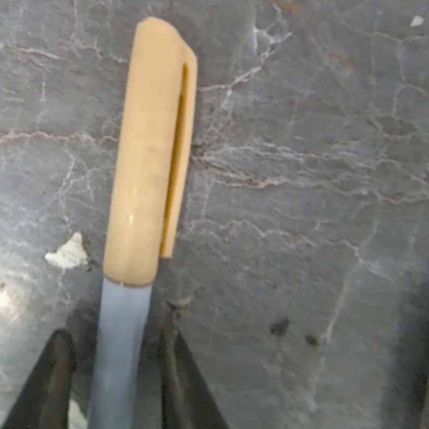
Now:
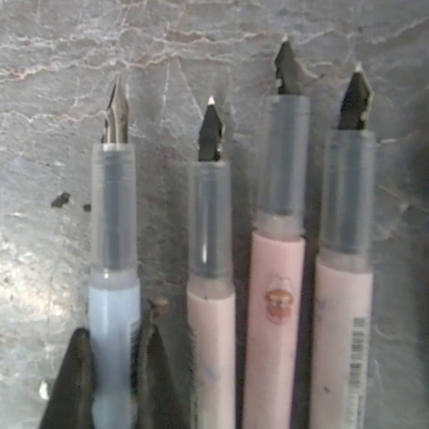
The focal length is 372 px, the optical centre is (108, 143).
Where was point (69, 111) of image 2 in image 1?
[309, 233]
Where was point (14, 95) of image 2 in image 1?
[249, 203]
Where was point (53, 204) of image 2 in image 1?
[272, 329]
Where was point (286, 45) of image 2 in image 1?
out of view
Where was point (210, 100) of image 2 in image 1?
out of view
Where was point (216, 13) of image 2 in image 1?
out of view
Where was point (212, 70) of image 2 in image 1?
out of view
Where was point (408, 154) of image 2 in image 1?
out of view
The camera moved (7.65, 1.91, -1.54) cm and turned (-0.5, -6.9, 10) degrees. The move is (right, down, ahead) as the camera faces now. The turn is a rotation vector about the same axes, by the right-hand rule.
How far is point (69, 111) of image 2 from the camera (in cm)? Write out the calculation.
Same point in image 1: (309, 233)
Lens distortion: small, but non-square pixels can throw off triangulation
Depth by eye ≈ 10.4 cm
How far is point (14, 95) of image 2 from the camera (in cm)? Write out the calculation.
Same point in image 1: (249, 203)
Lens distortion: small
With the camera's turn undone = (249, 203) rotated by (0.5, 6.9, -10) degrees = (311, 172)
Parallax in x = 311 - 14 = 297 px
Pixels from centre = 311 - 108 = 203 px
Depth = (focal length × move right - pixels from centre × move ahead) / parallax = (372 × 7.65 - 203 × (-1.54)) / 297 = (2845.8 - (-312.62)) / 297 = 3158.42 / 297 = 10.6 cm
